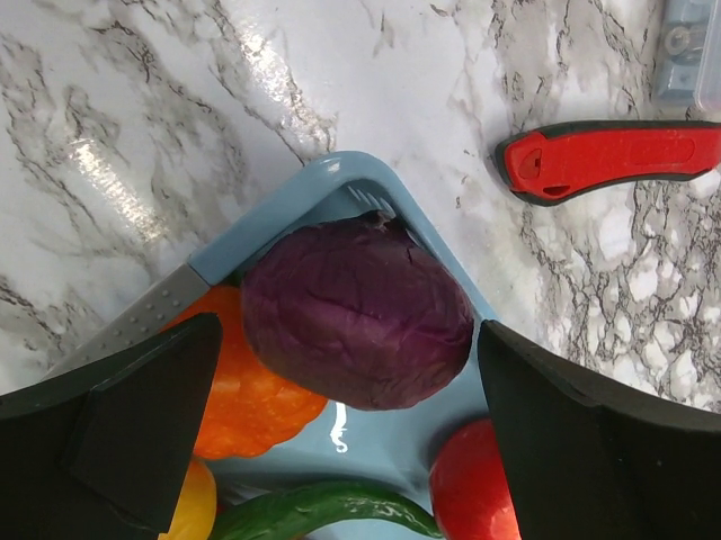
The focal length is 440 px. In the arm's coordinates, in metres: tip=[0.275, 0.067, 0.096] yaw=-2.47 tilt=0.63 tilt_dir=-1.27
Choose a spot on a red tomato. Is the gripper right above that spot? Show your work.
Red tomato: pixel (469, 486)
Where the gripper would land: (344, 330)
Error right in the image ≈ 0.071 m
Error up in the image ≈ -0.109 m
Image right, in the arm's axes = (cos(yaw), sin(yaw)) = (cos(-2.47), sin(-2.47)) = (-0.783, -0.622)
Image up, in the arm's axes = (-sin(yaw), cos(yaw)) = (0.622, -0.783)
Move = error right · image right + error up · image up = 0.071 · (-0.783, -0.622) + (-0.109) · (0.622, -0.783) = (-0.123, 0.041) m
Goal = tip + move = (0.275, 0.067) + (-0.123, 0.041) = (0.152, 0.108) m
Length of the move = √((-0.123)² + 0.041²) = 0.130 m
Lined up (within 0.02 m)? 0.130 ≥ 0.02, so no
